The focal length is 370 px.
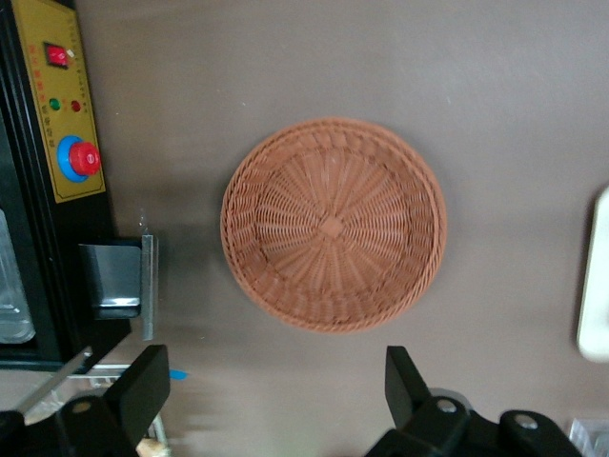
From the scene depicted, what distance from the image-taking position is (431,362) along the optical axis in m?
0.58

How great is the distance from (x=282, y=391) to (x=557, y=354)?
441 millimetres

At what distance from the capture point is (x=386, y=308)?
1.675 ft

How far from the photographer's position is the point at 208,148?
52.0 cm

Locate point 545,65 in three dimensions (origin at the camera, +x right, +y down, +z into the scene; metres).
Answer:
(0.293, -0.199, 0.447)

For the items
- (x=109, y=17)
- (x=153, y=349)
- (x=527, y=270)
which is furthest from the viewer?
(x=527, y=270)

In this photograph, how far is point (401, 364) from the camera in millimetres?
129

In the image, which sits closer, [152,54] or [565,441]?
[565,441]

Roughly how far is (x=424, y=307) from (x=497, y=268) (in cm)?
11.8

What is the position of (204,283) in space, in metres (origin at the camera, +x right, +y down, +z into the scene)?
(-0.158, 0.087, 0.585)

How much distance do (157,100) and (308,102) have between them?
0.21 m

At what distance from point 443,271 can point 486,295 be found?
0.247ft

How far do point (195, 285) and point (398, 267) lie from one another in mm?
315

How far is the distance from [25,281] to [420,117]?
521 mm

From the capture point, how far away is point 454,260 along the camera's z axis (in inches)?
20.92

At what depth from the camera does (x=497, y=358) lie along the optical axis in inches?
22.49

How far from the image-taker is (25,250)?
0.42 m

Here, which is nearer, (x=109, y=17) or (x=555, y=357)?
(x=109, y=17)

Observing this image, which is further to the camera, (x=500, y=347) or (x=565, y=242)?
(x=500, y=347)

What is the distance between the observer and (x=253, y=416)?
65.4 centimetres

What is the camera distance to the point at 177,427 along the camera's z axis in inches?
26.82

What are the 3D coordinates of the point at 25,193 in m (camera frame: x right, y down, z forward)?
(-0.305, -0.038, 0.404)

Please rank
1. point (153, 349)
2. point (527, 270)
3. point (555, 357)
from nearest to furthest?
1. point (153, 349)
2. point (527, 270)
3. point (555, 357)
